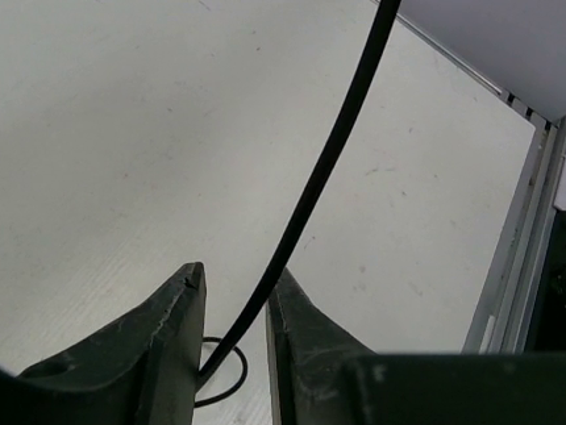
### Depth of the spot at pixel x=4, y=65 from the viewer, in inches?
approx. 15 inches

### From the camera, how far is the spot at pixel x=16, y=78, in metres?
approx. 0.38 metres

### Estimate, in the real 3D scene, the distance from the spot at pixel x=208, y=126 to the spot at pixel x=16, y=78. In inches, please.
approx. 6 inches

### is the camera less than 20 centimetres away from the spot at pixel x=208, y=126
nope

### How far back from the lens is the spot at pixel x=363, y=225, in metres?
approx. 0.45 metres

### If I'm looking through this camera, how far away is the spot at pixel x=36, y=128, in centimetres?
approx. 37 centimetres

